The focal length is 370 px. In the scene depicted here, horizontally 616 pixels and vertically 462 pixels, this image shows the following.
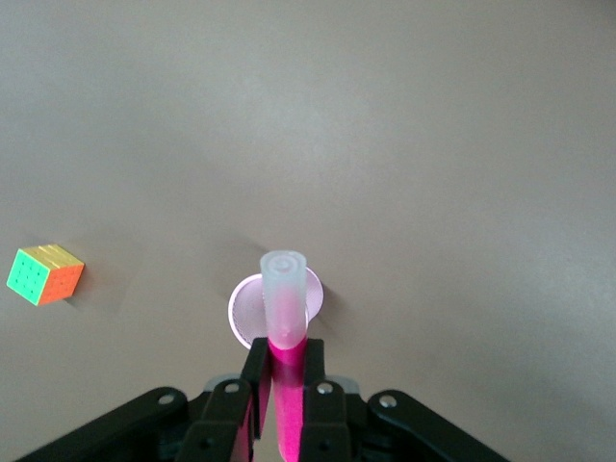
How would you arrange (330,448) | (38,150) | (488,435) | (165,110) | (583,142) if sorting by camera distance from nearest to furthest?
(330,448)
(583,142)
(488,435)
(165,110)
(38,150)

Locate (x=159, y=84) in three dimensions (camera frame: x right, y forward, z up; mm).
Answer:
(-206, 504, 205)

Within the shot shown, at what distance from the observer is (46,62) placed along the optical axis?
540 millimetres

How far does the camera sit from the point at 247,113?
47.9 cm

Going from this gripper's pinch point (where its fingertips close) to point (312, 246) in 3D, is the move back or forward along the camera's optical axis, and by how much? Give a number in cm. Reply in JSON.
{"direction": "forward", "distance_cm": 31.2}

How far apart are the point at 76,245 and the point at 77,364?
18.7cm

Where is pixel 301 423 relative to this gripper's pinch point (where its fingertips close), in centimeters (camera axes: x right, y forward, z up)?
(0.6, 0.2, -2.2)

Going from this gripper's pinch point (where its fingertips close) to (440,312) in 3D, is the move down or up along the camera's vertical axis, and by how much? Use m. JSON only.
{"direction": "down", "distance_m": 0.031}

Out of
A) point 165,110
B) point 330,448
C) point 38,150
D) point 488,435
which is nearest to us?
point 330,448

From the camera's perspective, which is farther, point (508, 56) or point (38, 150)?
point (38, 150)

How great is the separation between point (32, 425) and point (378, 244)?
0.638m

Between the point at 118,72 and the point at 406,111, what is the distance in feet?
1.301

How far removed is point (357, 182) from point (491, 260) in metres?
0.180

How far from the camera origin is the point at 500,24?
0.405 m

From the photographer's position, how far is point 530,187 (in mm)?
412

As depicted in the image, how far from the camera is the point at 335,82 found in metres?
0.450

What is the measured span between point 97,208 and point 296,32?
37.3cm

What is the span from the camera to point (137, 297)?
543 millimetres

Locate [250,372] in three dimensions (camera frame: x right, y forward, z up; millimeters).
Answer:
(-21, 132, -49)

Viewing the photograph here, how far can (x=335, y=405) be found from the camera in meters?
0.109

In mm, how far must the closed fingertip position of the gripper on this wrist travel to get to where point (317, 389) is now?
49

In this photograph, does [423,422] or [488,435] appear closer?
[423,422]

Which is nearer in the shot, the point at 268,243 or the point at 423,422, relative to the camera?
the point at 423,422

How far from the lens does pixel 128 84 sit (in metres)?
0.514

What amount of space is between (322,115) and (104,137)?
0.319 m

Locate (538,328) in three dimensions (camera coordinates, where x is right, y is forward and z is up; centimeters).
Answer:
(26.1, 42.3, -10.7)

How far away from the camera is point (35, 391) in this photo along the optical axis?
1.977 feet
